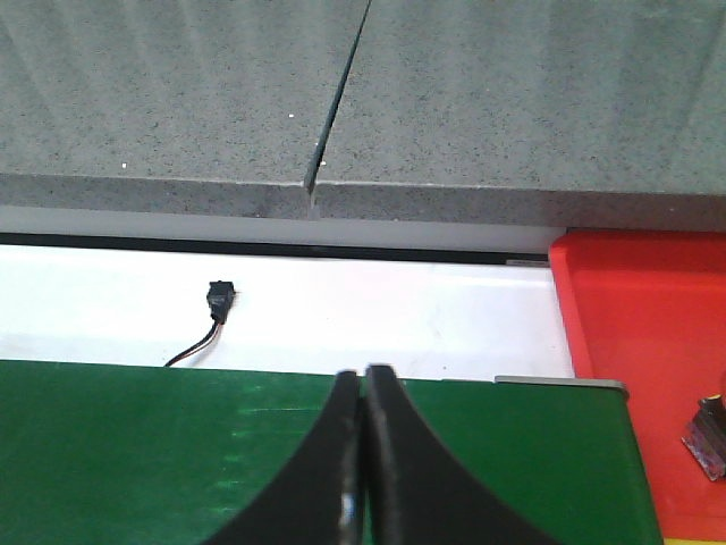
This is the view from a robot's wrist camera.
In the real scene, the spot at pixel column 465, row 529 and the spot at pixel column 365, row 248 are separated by 48.0 cm, point to point.
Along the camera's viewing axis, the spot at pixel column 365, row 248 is 53.9 cm out.
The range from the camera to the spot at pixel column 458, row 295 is 49.6 cm.
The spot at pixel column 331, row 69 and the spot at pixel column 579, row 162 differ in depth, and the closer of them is the spot at pixel column 579, row 162.
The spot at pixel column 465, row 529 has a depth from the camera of 6.1 cm.
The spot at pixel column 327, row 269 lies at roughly 52.9 cm from the camera.
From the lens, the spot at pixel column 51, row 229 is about 56.9 cm away.
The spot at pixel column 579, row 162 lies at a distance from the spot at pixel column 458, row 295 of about 15.0 cm.
